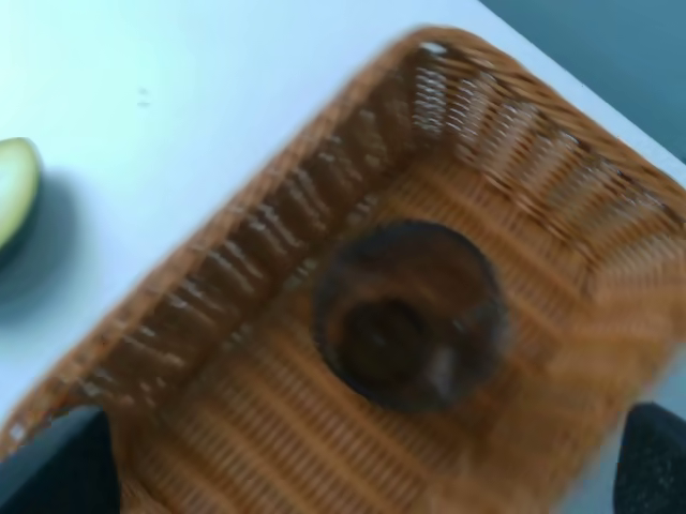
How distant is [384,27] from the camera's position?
0.386 metres

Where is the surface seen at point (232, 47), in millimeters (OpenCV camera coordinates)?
(-65, -122, 378)

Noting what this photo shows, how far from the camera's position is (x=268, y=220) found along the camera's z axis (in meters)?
0.305

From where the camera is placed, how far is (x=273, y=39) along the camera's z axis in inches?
14.98

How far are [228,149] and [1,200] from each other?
118mm

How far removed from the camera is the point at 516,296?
34.5cm

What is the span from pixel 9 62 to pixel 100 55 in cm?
5.1

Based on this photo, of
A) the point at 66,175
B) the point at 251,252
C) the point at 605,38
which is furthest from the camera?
the point at 605,38

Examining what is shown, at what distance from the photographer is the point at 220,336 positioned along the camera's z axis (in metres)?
0.329

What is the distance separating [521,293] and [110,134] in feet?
0.786

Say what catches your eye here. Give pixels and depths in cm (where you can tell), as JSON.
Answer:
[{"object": "basket", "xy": [215, 354], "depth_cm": 33.1}, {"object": "tumbler", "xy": [407, 313]}]

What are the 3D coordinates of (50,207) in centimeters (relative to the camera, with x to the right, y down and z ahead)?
(-15.8, -2.8, 35.4)

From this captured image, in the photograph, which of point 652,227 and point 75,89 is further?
point 75,89

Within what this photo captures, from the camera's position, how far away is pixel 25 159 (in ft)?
1.125

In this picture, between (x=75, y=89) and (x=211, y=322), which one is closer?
(x=211, y=322)

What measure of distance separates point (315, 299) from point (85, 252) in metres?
0.130

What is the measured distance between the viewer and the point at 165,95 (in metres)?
0.369

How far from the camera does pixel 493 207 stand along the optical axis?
0.354 m
